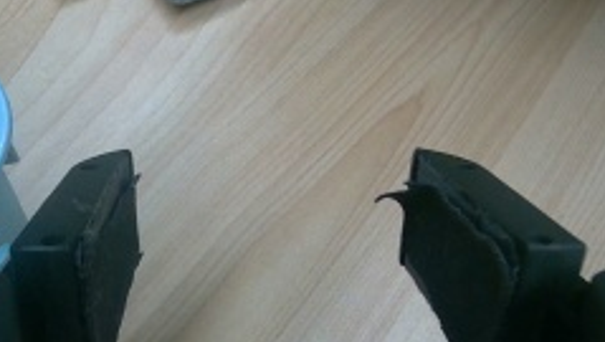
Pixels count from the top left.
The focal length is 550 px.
When you look at this photo, can you tell me which of the two, the spot at pixel (145, 8) or the spot at pixel (178, 196), is positioned farther away from the camera that took it? Answer in JSON.

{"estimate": "spot at pixel (145, 8)"}

When you look at this photo, can you tell me which of the two, the spot at pixel (302, 95) or the spot at pixel (87, 333), is positioned farther away from the camera that took it? Answer in JSON.

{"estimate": "spot at pixel (302, 95)"}

How far off is the spot at pixel (145, 8) from the spot at pixel (183, 216) in centimetres? Answer in JSON.

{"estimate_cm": 9.0}

Range to the spot at pixel (56, 100) in centimetres? Answer in JSON.

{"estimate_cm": 19.1}

Give me the direct distance from the spot at pixel (203, 140) to the spot at pixel (178, 196). Answer in centimetres. Answer in JSON.

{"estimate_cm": 2.4}

How far does the spot at pixel (56, 100) sit from the spot at pixel (302, 95) in centimetres? Answer in JSON.

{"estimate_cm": 9.2}

